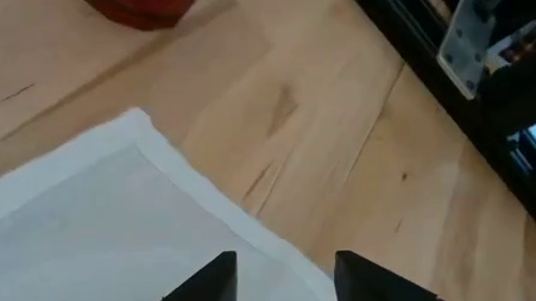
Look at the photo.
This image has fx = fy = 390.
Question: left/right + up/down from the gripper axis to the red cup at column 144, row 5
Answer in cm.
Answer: Go 6.1 cm to the left and 8.0 cm up.

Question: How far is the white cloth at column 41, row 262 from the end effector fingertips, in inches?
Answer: The white cloth at column 41, row 262 is 3.4 in away.

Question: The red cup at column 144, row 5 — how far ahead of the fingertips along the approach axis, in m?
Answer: Approximately 0.103 m.

